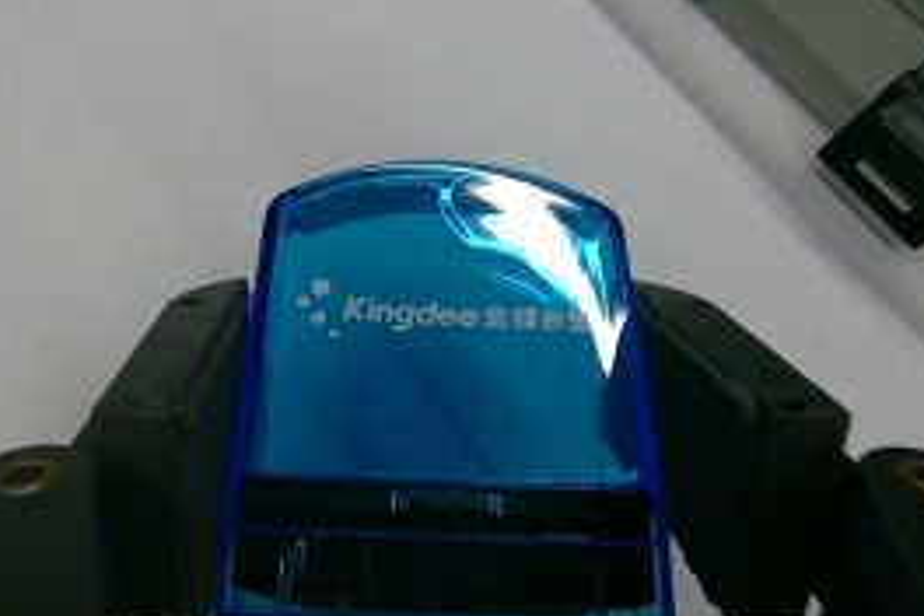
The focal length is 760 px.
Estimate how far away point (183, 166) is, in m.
0.148
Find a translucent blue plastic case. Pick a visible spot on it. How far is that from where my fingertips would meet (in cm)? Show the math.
Where the fingertips would meet: pixel (429, 337), depth: about 11.2 cm
Translucent blue plastic case: pixel (446, 498), depth: about 7.5 cm
Forward = object depth - fingertip depth = 7.5 - 11.2 = -3.7 cm
Right of the fingertips: about -0.1 cm
Down from the fingertips: about 1.4 cm
Straight-line distance = sqrt(forward^2 + right^2 + down^2) = sqrt((-3.7)^2 + (-0.1)^2 + 1.4^2) = 4.0 cm
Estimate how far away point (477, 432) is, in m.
0.078
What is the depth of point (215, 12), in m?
0.164
